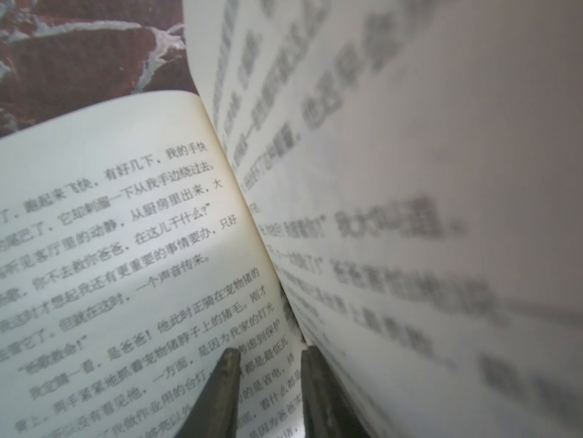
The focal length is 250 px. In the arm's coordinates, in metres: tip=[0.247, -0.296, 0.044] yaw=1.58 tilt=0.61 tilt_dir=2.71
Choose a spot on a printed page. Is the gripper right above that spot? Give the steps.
Printed page: pixel (97, 273)
Spot straight below the gripper: (267, 353)
Gap right in the picture ~ -0.060 m
Gap up in the picture ~ 0.032 m
Picture right, in the arm's axes = (cos(yaw), sin(yaw)) = (cos(1.58), sin(1.58)) = (-0.009, 1.000)
Picture up, in the arm's axes = (-sin(yaw), cos(yaw)) = (-1.000, -0.009)
Move = gap right * picture right + gap up * picture up = -0.060 * (-0.009, 1.000) + 0.032 * (-1.000, -0.009) = (-0.031, -0.060) m
New position = tip + move = (0.247, -0.296) + (-0.031, -0.060) = (0.216, -0.356) m
Distance to move = sqrt((-0.031)**2 + (-0.060)**2) = 0.068 m
Lined up (within 0.02 m)? 0.068 >= 0.02, so no
